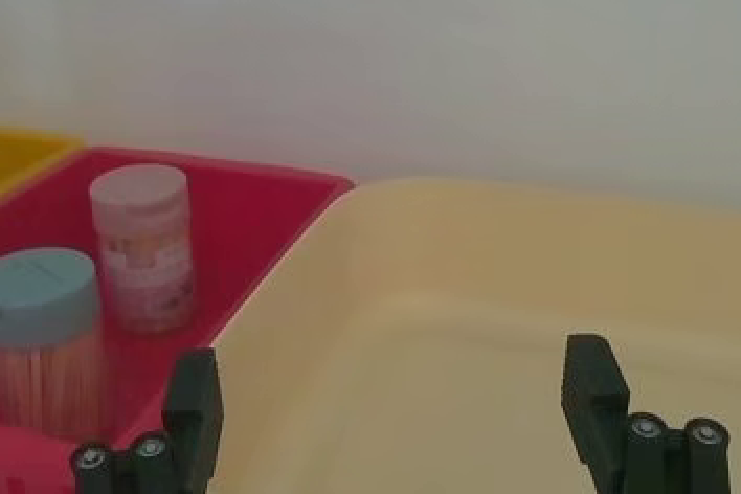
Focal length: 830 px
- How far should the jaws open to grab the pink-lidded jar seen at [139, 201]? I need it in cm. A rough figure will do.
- About 4cm across.
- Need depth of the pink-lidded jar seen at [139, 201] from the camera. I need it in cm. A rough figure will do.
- That's 41cm.
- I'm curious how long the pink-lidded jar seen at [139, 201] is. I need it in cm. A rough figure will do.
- It measures roughly 9cm.
